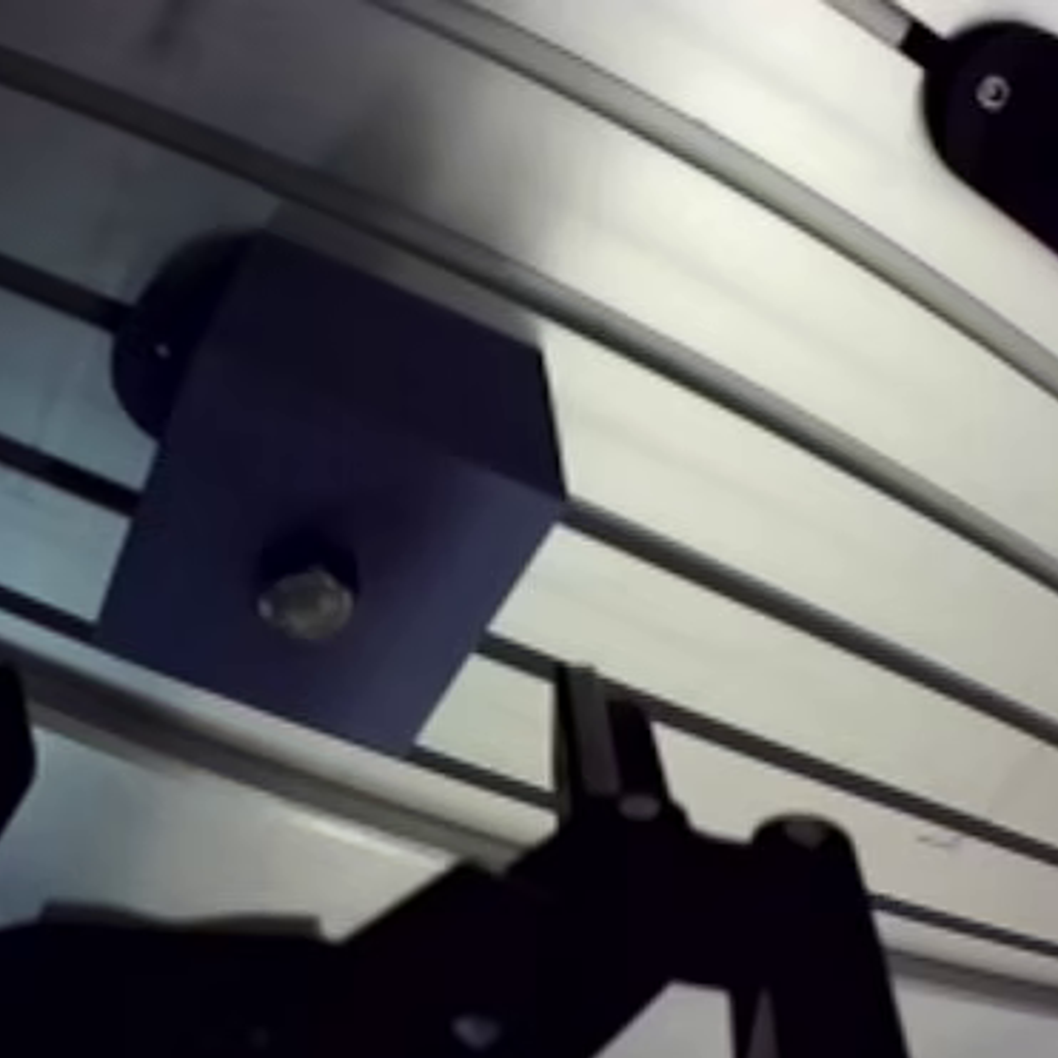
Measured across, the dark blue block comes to 7.4cm.
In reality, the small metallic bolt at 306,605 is 1.6cm wide.
